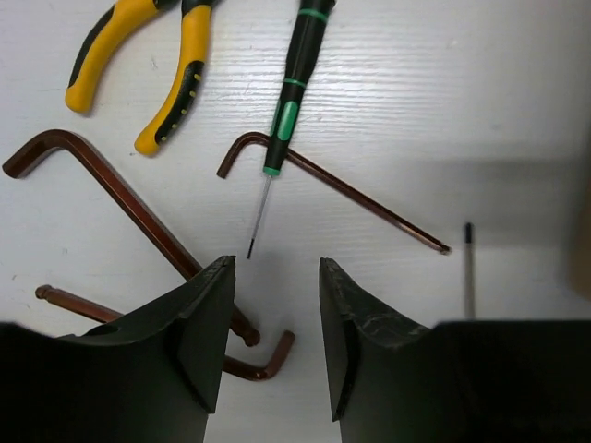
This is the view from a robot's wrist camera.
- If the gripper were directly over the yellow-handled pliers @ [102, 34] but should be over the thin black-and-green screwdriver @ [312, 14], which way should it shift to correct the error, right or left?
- Right.
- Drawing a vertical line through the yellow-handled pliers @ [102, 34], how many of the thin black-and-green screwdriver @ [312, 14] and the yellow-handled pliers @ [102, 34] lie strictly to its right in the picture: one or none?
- One.
